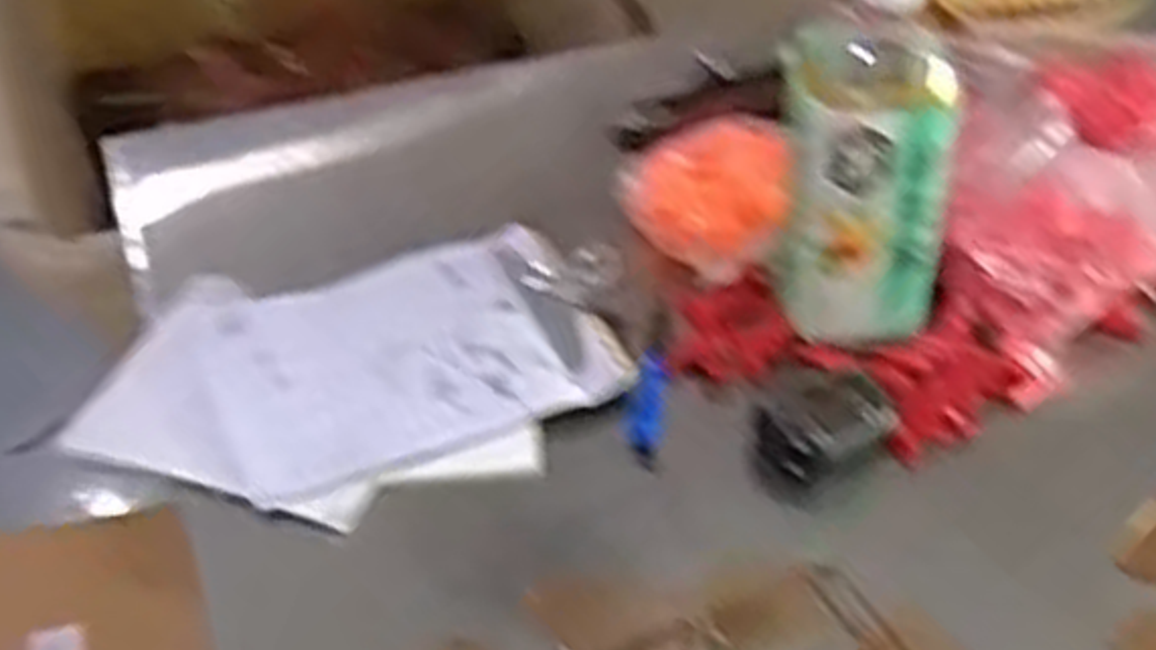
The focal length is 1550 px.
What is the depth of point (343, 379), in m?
0.847
